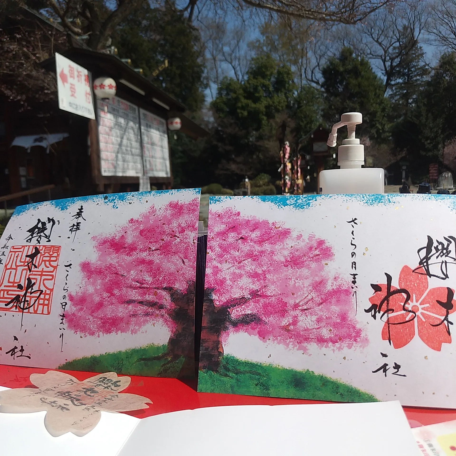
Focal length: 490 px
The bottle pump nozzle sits 25.7 in from the camera.
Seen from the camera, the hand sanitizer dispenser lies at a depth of 25.4 in.
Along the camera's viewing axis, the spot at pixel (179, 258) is 22.6 in out.
